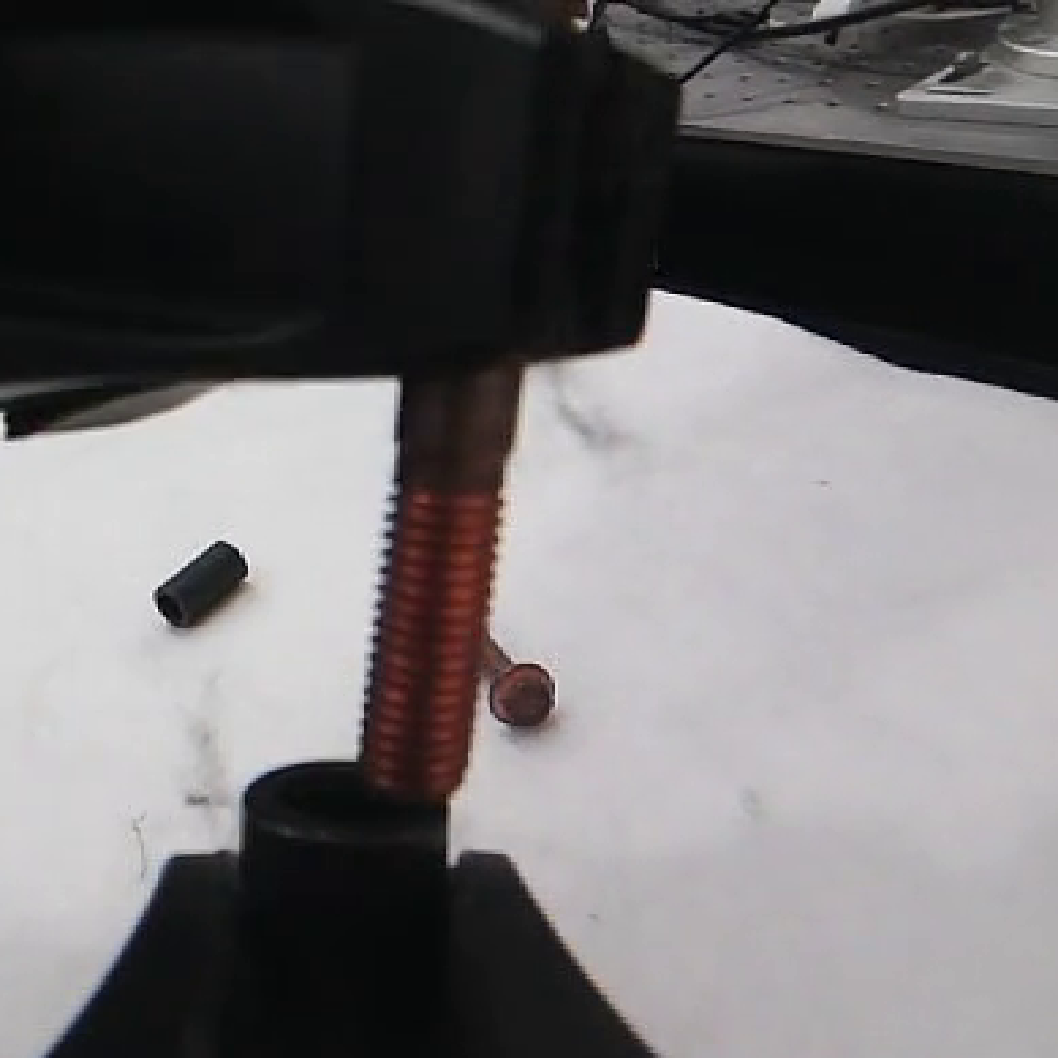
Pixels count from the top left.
To get the copper bolt located at (439,596) to the black sleeve located at (338,1021), which way does it have to go in the frame: down or up?
Answer: down
Assuming the camera doesn't move, which way should the black sleeve located at (338,1021) be pushed sideways so it sits in the horizontal centre of the image?
Answer: right
